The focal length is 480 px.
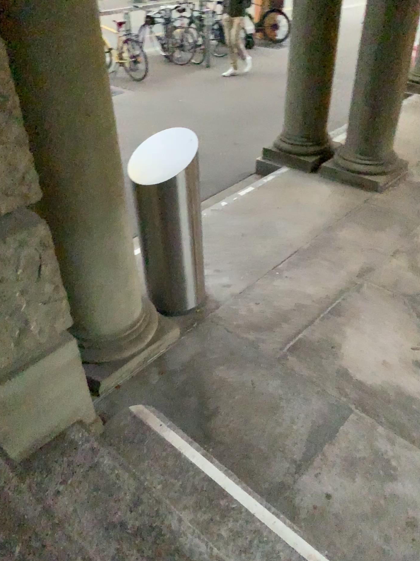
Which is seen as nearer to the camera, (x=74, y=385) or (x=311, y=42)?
(x=74, y=385)

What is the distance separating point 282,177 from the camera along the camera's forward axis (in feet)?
14.8

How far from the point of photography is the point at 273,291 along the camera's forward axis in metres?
3.13

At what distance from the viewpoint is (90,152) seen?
1937mm

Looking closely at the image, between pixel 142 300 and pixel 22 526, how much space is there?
4.28 ft

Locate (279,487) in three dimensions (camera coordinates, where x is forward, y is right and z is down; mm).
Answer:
(2053, 298, 881)

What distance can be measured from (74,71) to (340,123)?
3.01 meters

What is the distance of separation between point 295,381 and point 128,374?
2.90ft

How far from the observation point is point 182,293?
2.84 m

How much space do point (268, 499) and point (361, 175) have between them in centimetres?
313

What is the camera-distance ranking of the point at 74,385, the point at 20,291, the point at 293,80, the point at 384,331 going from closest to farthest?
the point at 20,291, the point at 74,385, the point at 384,331, the point at 293,80

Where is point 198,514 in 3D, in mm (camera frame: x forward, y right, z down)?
(1800, -42, 874)

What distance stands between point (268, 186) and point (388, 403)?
2479mm

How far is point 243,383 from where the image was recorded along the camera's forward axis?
2.52 metres

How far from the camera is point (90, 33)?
5.69 feet

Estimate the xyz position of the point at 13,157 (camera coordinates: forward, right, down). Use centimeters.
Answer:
(132, -54, -34)

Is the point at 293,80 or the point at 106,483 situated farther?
the point at 293,80

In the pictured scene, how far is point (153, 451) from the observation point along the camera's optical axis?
2.03m

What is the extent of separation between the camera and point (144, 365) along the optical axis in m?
2.61

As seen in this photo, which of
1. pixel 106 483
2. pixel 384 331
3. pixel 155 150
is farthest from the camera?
pixel 384 331

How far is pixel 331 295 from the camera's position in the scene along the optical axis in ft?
10.1

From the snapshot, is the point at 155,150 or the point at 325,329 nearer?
the point at 155,150

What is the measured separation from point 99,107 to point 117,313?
1.02 m
